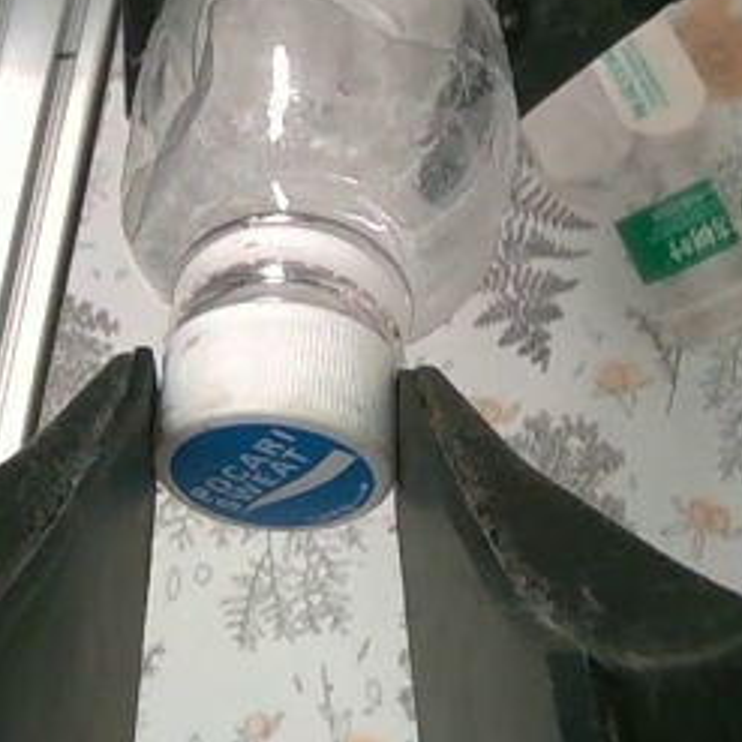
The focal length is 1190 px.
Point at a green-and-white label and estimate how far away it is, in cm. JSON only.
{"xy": [689, 226], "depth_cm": 44.0}
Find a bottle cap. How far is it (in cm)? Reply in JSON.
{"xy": [274, 398], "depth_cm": 13.3}
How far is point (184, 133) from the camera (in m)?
0.165
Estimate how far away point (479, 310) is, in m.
0.468
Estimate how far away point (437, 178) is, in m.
0.165
